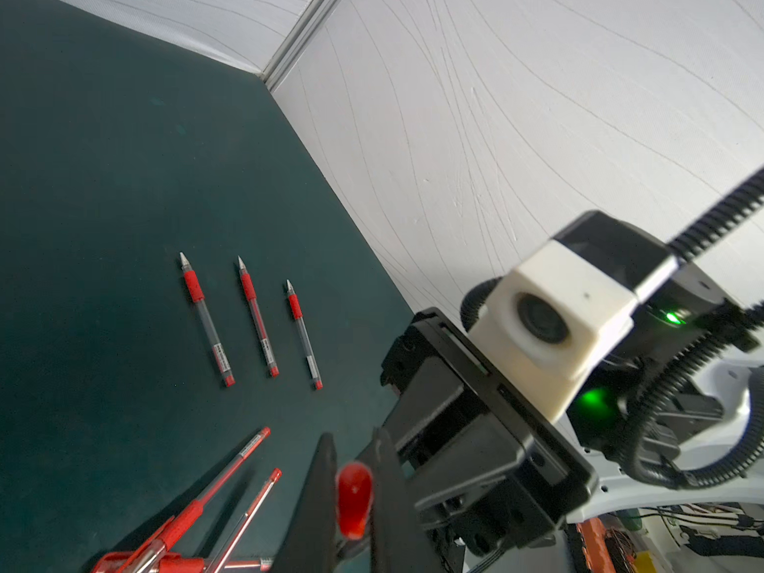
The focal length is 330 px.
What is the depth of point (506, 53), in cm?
56.9
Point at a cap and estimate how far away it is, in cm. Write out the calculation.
Position in the image: (354, 497)
Endpoints: (355, 461), (355, 540)
Size in the image = 540 - 461 = 79 px
Real size: about 1.9 cm
Distance = focal length * real size / size in the image = 330 * 1.9 / 79 = 7.9 cm
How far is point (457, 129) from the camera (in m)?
0.626
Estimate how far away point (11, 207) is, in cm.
25.5
